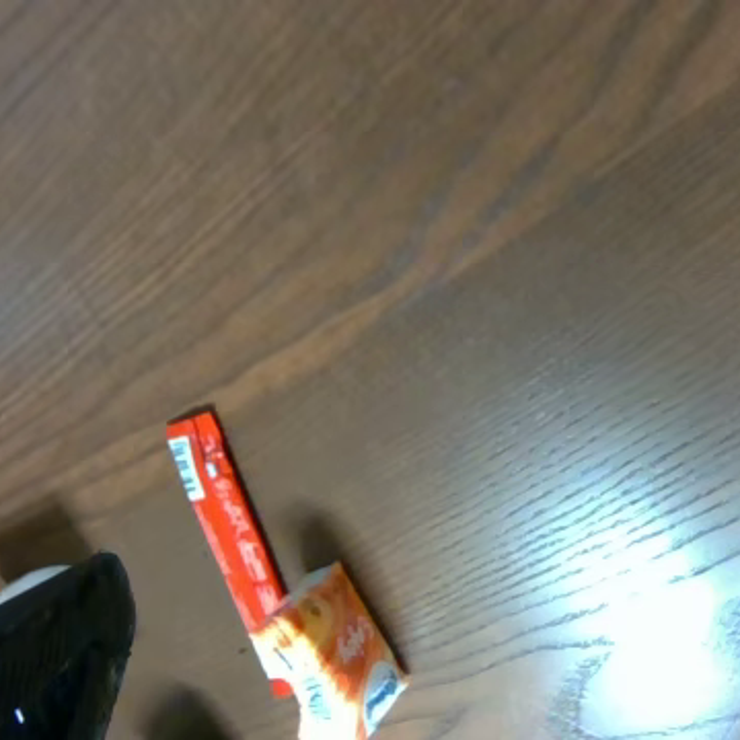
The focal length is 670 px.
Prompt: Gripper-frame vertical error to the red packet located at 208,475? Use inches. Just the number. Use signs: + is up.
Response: -4.7

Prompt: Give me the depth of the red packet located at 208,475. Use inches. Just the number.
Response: 13.3

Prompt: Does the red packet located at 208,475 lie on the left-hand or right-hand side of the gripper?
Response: left

